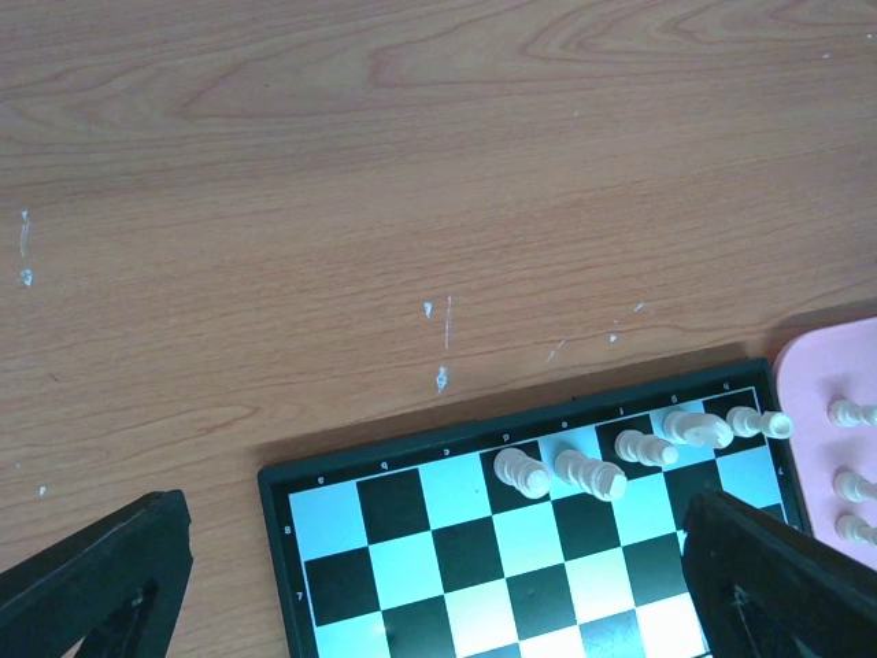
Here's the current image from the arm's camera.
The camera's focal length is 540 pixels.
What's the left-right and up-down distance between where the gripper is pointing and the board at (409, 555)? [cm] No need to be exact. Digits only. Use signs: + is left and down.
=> (1, 14)
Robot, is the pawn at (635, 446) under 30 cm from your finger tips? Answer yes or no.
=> Yes
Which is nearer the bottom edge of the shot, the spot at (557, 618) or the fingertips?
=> The spot at (557, 618)
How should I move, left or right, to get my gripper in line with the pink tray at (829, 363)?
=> right
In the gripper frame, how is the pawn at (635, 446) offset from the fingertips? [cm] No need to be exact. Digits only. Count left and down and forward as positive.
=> (-10, 9, 15)
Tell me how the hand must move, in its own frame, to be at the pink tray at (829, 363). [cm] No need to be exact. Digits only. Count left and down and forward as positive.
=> (-23, 8, 21)
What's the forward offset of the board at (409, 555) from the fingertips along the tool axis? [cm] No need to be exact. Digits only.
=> 12
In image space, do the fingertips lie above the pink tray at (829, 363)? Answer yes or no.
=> No
